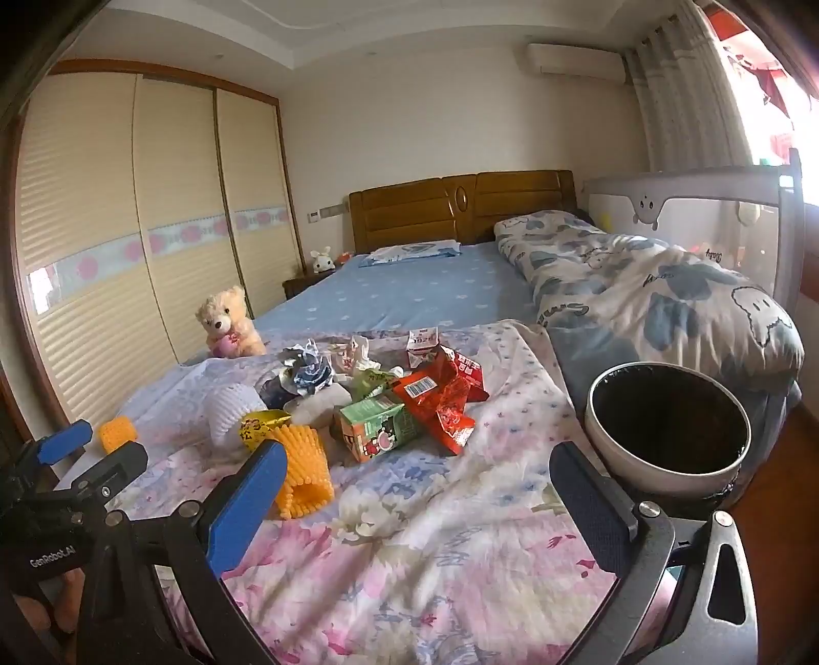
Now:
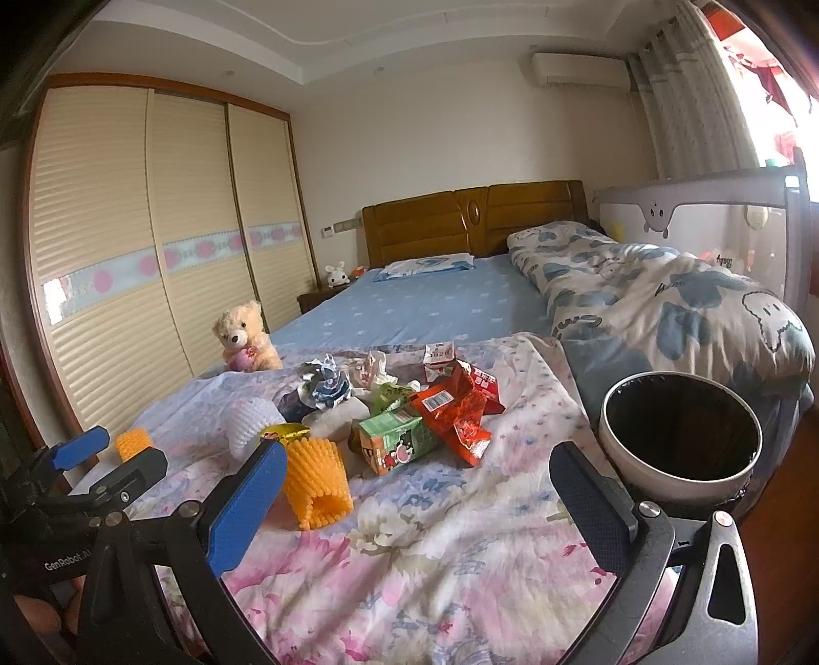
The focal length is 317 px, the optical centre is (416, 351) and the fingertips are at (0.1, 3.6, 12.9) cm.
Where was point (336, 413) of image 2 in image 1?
[317, 399]
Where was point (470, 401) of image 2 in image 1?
[454, 388]
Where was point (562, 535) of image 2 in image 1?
[547, 527]
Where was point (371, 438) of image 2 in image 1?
[352, 425]
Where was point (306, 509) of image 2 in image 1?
[286, 497]
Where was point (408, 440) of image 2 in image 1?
[390, 427]
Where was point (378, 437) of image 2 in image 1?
[359, 423]
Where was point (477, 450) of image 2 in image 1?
[461, 438]
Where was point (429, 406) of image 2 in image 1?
[411, 392]
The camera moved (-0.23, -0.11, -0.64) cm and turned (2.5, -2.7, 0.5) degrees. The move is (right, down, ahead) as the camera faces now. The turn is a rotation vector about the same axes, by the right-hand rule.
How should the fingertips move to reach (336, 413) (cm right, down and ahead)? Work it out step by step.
Match in image 1: (317, 399)
Lens distortion: small
With the camera's turn undone = (317, 399) rotated by (-2.5, 2.7, -0.5) degrees = (333, 413)
Shift in x = 333 − 336 = -3 px, too small to triangulate
Estimated depth ≈ 36.9 cm
Right of the camera ≈ -9.7 cm
Down from the camera ≈ 7.5 cm
From the fingertips = (right, down, depth) − fingertips = (-9.7, 7.5, 36.9) − (0.1, 3.6, 12.9) = (-9.8, 3.9, 24.0) cm
Is that point where the fingertips would close? no
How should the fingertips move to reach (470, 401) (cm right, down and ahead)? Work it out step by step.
Match in image 1: (454, 388)
Lens distortion: small
With the camera's turn undone = (454, 388) rotated by (-2.5, 2.7, -0.5) degrees = (470, 402)
Shift in y = 402 − 401 = 1 px, too small to triangulate
Estimated depth ≈ 30.4 cm
Right of the camera ≈ 5.3 cm
Down from the camera ≈ 4.9 cm
From the fingertips = (right, down, depth) − fingertips = (5.3, 4.9, 30.4) − (0.1, 3.6, 12.9) = (5.2, 1.3, 17.5) cm
Is that point where the fingertips would close? no
